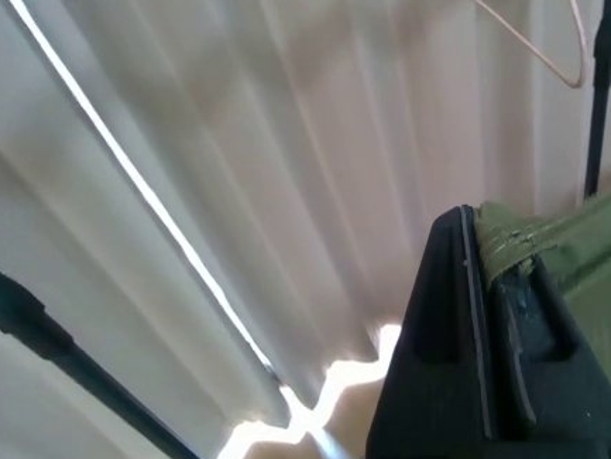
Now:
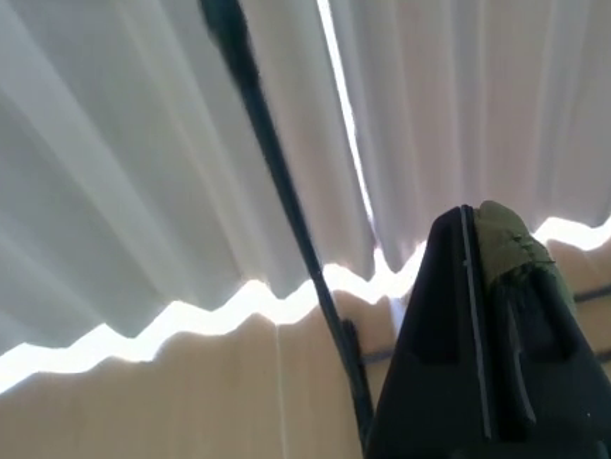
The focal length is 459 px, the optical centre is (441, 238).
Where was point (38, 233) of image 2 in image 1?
out of view
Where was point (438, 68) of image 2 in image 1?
[290, 215]
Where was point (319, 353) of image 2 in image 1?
out of view
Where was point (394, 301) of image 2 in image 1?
[318, 433]
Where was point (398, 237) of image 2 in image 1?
[304, 369]
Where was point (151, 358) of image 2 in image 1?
out of view
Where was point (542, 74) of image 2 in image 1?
[393, 190]
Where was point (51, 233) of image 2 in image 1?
out of view
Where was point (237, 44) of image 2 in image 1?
[38, 326]
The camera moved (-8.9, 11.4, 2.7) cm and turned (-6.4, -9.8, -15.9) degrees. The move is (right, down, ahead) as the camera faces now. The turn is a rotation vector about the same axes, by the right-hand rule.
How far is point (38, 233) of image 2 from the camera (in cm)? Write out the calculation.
In image 1: out of view, so can't triangulate
Estimated depth ≈ 82.1 cm
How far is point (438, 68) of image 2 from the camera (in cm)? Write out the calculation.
In image 1: (290, 215)
Lens distortion: small
Without the rotation = (290, 215) rotated by (6.4, 9.8, 15.9) degrees = (389, 136)
Shift in y = 136 - 68 = 68 px
Pixels from centre = 136 - 238 = -102 px
Depth = (focal length · move down - pixels from centre · move ahead) / shift = (459 · 11.4 - (-102) · 2.7) / 68 = (5232.6 - (-275.4)) / 68 = 5508 / 68 = 81.0 cm
